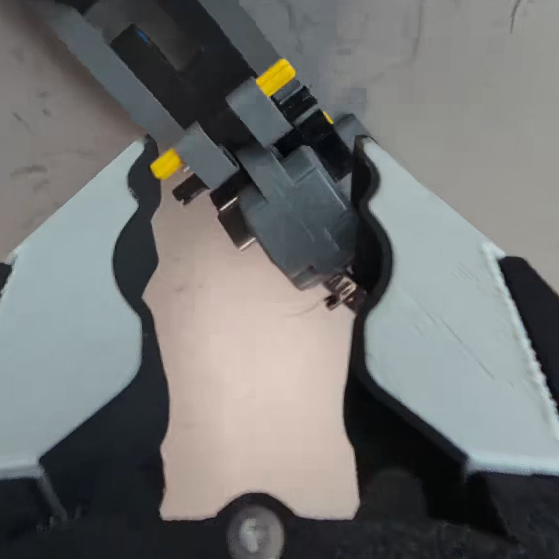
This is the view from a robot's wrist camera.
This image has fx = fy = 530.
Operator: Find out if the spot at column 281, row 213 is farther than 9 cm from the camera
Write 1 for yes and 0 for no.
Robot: 1
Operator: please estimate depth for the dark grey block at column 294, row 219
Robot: approximately 12.6 cm
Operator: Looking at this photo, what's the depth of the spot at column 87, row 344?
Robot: approximately 7.8 cm
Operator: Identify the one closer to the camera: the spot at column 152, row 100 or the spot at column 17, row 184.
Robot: the spot at column 152, row 100
